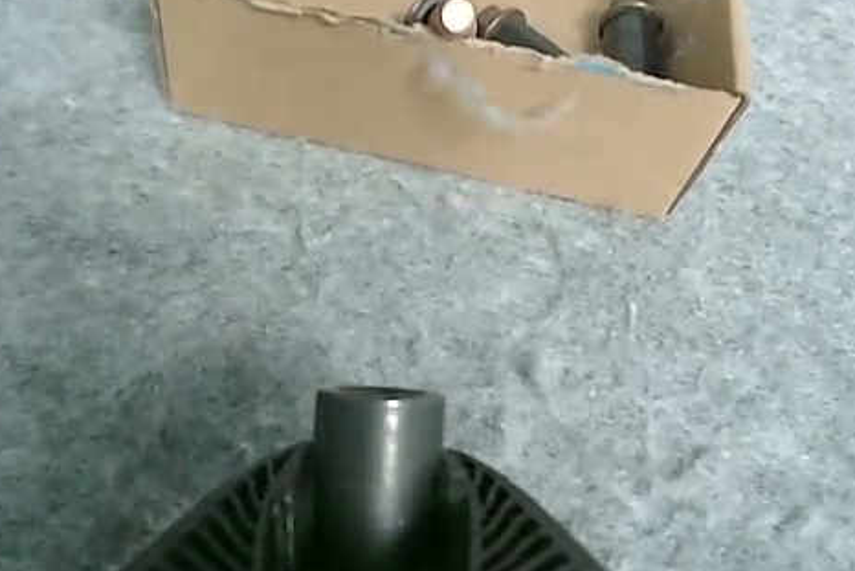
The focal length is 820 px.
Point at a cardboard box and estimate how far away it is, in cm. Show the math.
Location: (417, 101)
Edges: (160, 44), (749, 44)
Apparent size = 749 - 160 = 589 px
True size: about 15.3 cm
Depth = focal length * true size / apparent size = 820 * 15.3 / 589 = 21.3 cm
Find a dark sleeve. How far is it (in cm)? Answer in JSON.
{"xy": [371, 542], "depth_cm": 11.6}
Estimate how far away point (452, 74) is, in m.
0.208
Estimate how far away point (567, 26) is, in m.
0.286
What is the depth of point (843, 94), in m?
0.294
